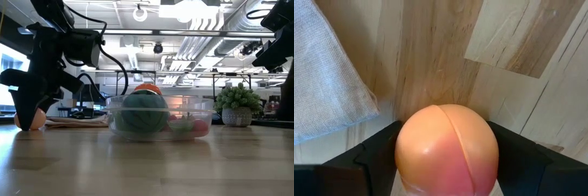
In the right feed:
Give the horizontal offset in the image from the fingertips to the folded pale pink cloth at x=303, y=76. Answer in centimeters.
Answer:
7 centimeters left
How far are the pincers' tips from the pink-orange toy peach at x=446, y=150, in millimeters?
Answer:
36 millimeters
